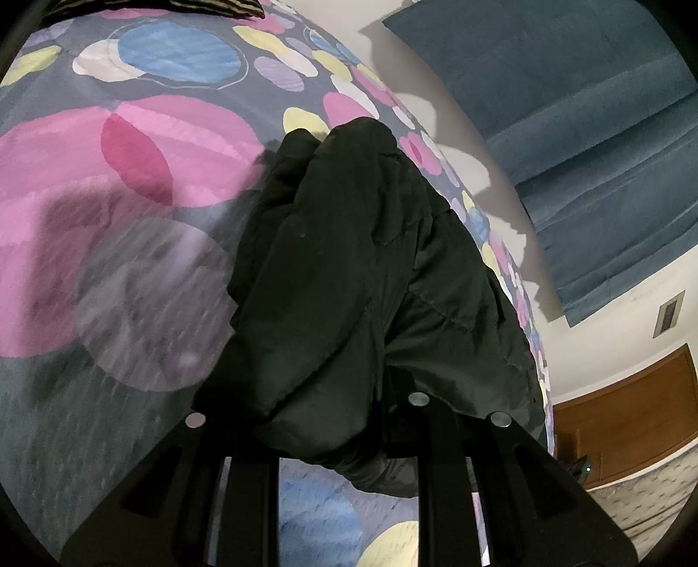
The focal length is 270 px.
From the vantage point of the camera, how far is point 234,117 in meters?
0.17

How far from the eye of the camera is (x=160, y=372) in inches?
3.18

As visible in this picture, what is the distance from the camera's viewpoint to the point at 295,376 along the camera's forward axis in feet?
0.26

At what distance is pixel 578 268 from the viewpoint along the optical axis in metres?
0.78

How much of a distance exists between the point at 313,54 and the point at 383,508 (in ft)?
1.97

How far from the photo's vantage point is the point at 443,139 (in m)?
0.74

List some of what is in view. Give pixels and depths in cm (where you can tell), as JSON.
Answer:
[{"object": "striped pillow", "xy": [174, 6]}, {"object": "blue curtain", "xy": [588, 152]}, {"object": "large black padded jacket", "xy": [349, 279], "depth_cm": 10.4}]

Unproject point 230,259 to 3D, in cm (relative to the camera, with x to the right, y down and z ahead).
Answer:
(-5.9, -1.1, 12.6)

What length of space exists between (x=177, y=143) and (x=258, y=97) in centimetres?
12.1

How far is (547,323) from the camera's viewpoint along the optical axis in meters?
1.18

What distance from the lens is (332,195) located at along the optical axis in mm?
117

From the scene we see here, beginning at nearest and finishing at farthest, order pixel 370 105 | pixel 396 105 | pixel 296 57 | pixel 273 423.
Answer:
pixel 273 423, pixel 296 57, pixel 370 105, pixel 396 105

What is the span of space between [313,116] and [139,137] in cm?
20.1

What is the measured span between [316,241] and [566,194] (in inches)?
35.81

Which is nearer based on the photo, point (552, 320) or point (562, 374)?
point (552, 320)

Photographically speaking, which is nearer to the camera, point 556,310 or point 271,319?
point 271,319

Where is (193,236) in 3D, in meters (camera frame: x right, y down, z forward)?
(-0.075, -0.022, 0.114)

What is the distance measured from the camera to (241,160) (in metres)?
0.15
